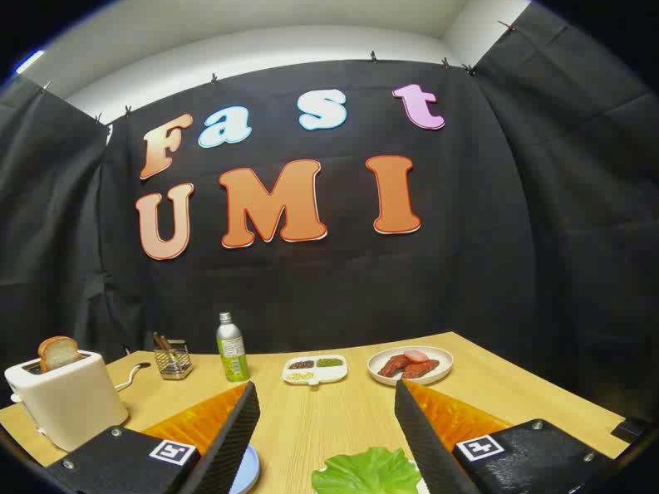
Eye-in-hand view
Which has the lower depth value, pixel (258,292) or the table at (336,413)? table at (336,413)
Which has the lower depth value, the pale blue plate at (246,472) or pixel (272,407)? pale blue plate at (246,472)
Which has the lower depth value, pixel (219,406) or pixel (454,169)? pixel (219,406)
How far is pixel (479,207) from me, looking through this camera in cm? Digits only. 82.5
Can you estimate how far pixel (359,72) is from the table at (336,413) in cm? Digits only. 131.3
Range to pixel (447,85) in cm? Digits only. 88.8
